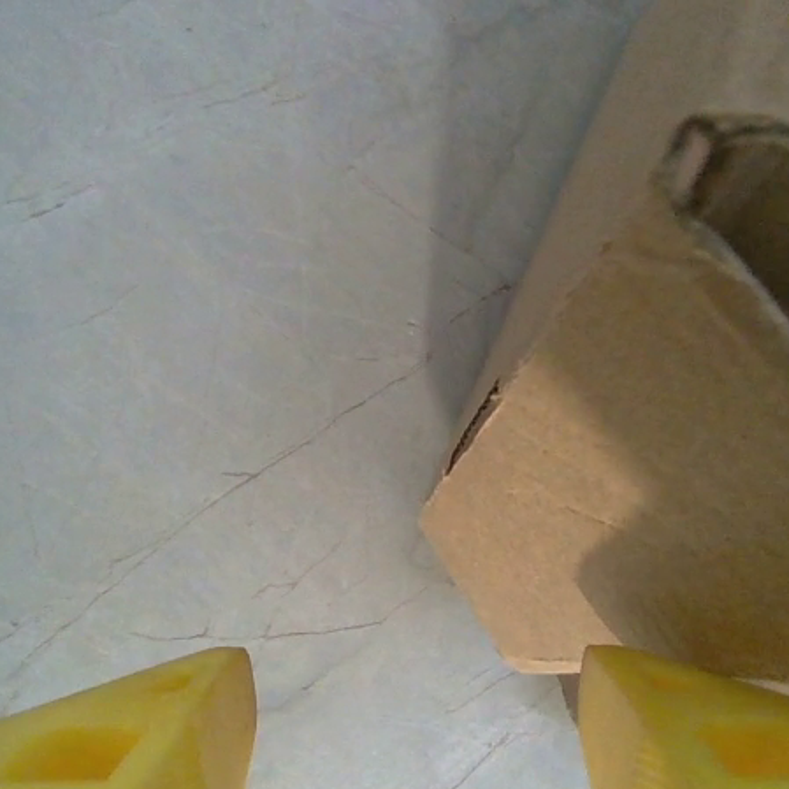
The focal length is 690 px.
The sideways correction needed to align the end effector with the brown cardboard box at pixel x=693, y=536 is 3.0 cm right.
